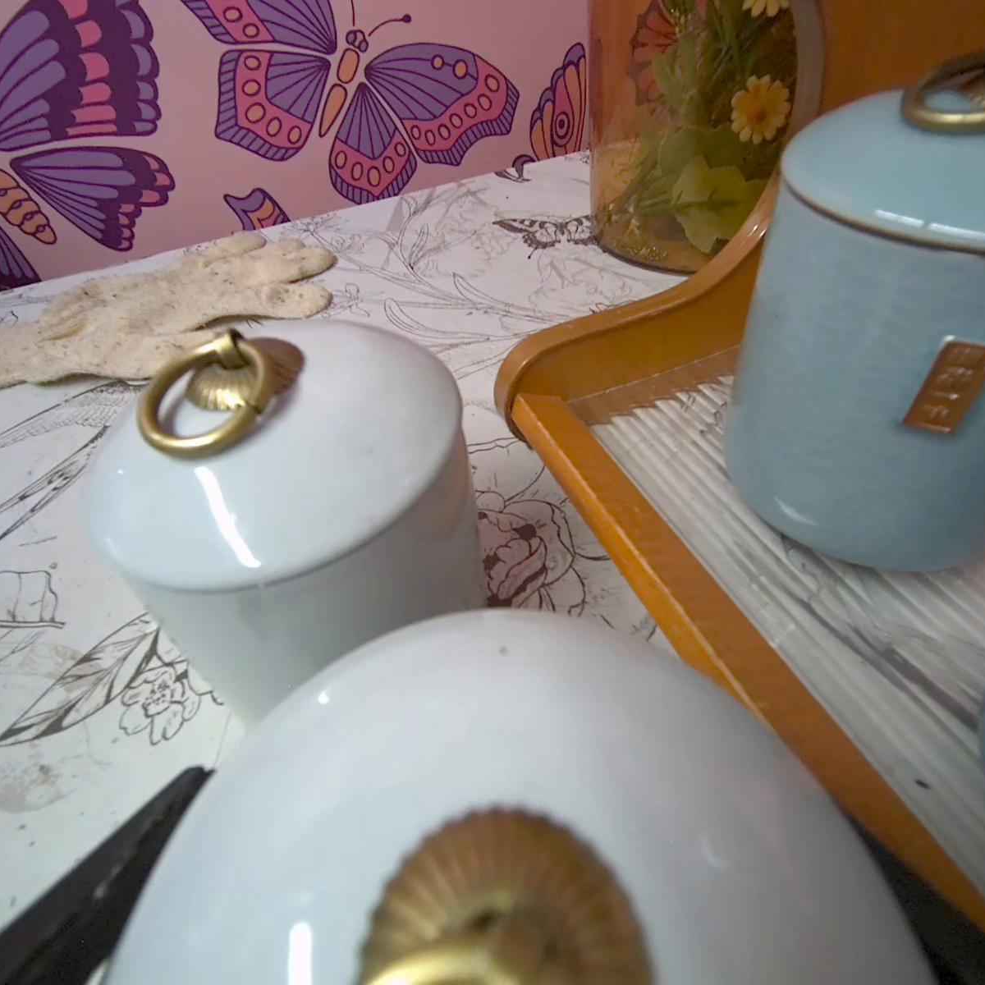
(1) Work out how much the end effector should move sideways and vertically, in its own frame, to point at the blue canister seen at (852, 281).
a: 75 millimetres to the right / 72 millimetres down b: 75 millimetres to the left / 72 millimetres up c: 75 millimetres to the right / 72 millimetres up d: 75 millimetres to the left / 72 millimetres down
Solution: c: 75 millimetres to the right / 72 millimetres up
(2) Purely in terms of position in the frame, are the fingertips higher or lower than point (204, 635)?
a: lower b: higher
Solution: a: lower
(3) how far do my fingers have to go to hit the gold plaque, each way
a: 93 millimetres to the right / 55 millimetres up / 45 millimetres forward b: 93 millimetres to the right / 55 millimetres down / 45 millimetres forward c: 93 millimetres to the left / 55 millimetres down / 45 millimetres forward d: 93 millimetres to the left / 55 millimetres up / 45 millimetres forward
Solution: a: 93 millimetres to the right / 55 millimetres up / 45 millimetres forward
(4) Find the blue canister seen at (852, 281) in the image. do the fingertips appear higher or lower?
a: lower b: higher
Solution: a: lower
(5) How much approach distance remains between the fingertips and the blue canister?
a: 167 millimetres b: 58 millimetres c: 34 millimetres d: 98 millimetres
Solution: b: 58 millimetres
